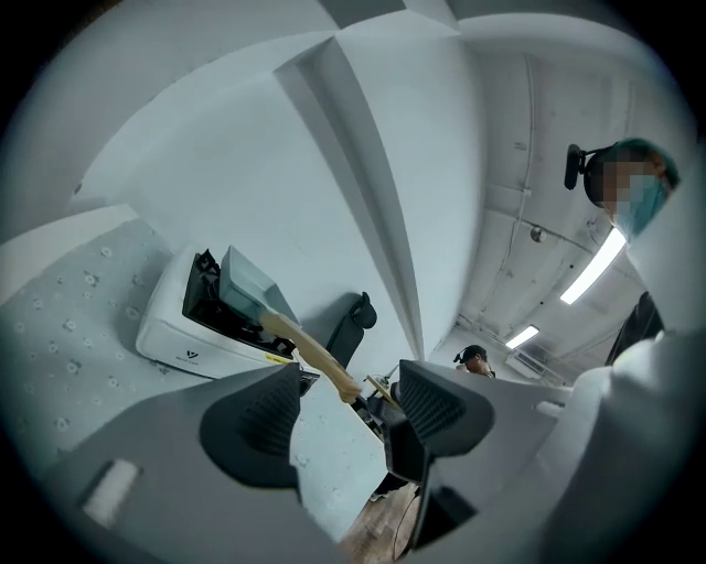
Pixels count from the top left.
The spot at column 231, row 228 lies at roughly 43.1 cm from the camera.
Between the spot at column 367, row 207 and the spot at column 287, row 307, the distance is 60.7 cm.
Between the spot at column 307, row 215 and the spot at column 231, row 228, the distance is 26.3 cm.
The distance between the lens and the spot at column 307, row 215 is 57.5 cm.
